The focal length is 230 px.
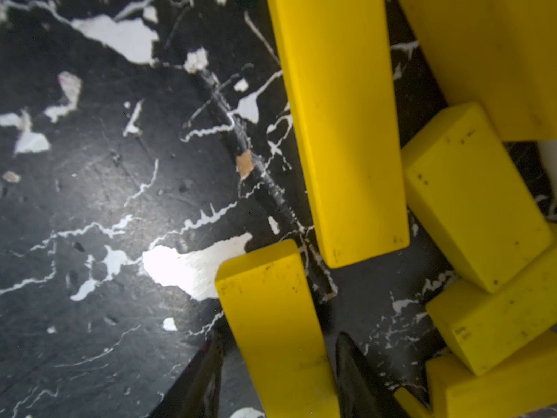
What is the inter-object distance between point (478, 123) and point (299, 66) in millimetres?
57

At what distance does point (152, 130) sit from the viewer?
7.6 centimetres

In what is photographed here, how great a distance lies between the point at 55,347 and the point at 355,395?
4.31 inches

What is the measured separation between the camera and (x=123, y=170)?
0.253 feet

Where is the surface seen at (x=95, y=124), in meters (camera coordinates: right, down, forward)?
(-0.057, -0.025, 0.074)

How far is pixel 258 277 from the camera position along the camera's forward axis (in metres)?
0.074

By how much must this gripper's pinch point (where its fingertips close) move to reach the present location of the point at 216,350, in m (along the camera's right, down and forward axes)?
(-0.023, -0.005, -0.011)

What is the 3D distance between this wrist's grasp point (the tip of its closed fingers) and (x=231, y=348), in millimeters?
20

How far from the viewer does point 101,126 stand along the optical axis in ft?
0.243

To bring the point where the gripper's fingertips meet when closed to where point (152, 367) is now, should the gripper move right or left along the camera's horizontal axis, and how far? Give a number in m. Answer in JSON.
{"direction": "left", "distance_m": 0.052}

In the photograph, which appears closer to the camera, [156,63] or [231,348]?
[156,63]

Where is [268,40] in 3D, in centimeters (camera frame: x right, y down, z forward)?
(-0.3, -4.9, 7.4)

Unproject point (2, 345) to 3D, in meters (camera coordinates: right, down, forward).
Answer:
(-0.101, 0.046, 0.085)

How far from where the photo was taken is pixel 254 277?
74 millimetres

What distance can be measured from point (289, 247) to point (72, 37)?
8.7cm

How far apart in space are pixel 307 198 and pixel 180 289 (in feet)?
0.187

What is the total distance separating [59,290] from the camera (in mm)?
83

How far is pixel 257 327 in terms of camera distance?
7.8cm

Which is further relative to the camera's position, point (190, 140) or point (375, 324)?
point (375, 324)

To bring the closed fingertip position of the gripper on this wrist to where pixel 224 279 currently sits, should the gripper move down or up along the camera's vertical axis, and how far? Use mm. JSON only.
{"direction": "up", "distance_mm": 31}

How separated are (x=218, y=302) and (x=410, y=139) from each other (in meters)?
0.092

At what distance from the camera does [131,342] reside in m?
0.090

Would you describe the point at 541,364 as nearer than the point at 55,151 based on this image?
No

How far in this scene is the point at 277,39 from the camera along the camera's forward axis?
0.067 m

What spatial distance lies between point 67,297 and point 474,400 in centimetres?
16.5
